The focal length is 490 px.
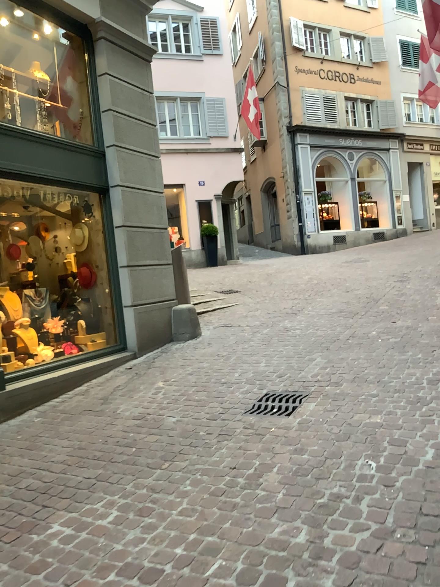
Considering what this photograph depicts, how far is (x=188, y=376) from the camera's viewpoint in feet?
15.5

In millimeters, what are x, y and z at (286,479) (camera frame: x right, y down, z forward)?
(346, 984, 2510)

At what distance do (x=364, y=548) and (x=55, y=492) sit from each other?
1708mm

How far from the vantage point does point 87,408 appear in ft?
13.6

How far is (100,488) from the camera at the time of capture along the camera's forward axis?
2721 millimetres

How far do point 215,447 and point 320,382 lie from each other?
1.28m

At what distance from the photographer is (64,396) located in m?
4.57

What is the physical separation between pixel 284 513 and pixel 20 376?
3.41m

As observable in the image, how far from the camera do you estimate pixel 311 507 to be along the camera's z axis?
222 centimetres

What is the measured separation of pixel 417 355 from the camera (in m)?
4.26

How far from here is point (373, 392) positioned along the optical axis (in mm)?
3564

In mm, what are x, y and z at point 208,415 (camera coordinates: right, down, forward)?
(-77, 948, 3631)

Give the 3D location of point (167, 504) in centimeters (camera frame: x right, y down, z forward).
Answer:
(-26, 109, 245)

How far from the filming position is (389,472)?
2428 mm

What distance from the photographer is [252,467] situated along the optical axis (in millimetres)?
2688

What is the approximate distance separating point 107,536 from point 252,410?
1539 millimetres
